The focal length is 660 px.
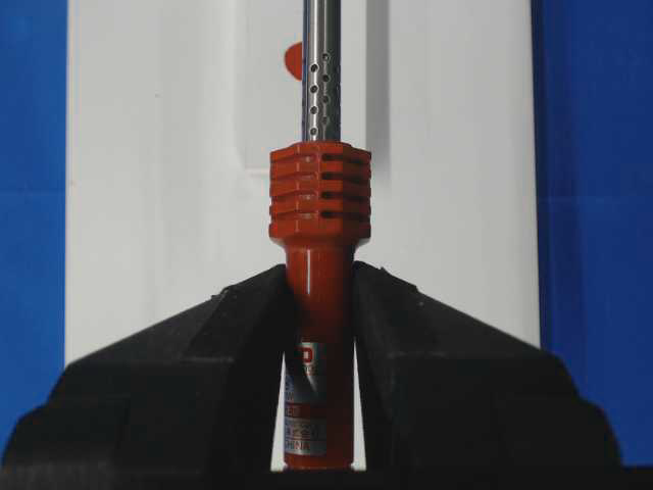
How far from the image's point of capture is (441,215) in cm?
32.4

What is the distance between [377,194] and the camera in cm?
32.4

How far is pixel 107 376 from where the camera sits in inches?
3.11

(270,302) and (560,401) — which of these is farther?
(270,302)

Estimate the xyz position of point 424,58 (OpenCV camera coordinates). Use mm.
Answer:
(51, -97, 328)

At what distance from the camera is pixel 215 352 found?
0.085 metres

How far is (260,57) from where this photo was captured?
1.025ft

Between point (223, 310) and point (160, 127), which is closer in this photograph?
point (223, 310)

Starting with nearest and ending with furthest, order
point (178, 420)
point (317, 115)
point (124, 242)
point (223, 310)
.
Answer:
point (178, 420)
point (223, 310)
point (317, 115)
point (124, 242)

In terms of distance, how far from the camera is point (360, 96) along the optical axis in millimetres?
322

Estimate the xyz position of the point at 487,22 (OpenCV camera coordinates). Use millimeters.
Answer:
(82, -116, 331)

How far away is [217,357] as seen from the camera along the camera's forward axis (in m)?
0.083

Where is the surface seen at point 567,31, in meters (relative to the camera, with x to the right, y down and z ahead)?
(0.125, -0.113, 0.336)

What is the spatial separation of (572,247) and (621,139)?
61 mm

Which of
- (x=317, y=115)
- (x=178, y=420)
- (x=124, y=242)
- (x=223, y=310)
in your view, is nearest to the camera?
(x=178, y=420)

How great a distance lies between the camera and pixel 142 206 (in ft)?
1.050

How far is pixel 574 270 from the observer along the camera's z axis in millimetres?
328

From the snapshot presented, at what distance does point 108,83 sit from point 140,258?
0.287 ft

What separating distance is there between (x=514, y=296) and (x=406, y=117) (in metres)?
0.102

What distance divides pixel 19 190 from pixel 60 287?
0.169 ft

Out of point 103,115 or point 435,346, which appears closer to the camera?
point 435,346

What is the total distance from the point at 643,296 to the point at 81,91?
0.966ft

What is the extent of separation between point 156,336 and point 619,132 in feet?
0.998
